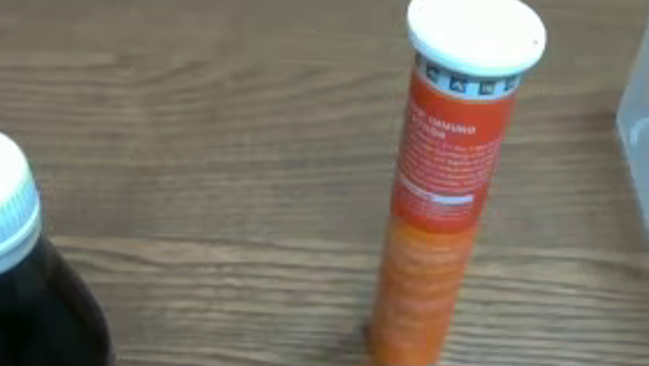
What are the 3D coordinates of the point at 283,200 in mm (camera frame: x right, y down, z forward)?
(-16, 7, 324)

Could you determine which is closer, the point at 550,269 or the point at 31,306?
the point at 31,306

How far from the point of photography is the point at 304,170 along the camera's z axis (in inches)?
13.30

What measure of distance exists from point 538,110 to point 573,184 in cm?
5.6

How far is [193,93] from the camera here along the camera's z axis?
373 millimetres

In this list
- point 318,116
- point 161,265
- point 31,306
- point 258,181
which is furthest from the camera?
point 318,116

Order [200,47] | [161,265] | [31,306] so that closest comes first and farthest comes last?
[31,306] → [161,265] → [200,47]

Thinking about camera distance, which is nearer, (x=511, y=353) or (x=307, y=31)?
(x=511, y=353)

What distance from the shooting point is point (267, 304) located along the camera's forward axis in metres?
0.284

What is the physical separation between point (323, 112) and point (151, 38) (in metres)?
0.103

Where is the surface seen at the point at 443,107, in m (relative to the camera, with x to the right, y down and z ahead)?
(0.029, -0.018, 0.182)

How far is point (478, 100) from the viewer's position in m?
0.178

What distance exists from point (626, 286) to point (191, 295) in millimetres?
173

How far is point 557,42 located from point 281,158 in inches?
7.51

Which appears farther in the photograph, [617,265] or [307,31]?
[307,31]

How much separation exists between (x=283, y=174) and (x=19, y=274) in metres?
0.168

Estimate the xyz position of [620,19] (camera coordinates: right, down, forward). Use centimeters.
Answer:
(18.6, -10.3, 45.4)

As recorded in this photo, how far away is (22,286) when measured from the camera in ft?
0.583

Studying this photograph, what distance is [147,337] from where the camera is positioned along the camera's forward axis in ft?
0.894

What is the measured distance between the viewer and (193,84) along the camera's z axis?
1.239ft

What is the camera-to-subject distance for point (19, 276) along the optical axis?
177 mm

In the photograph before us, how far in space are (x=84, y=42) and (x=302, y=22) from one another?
11.3cm

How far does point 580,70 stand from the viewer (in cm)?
40.8
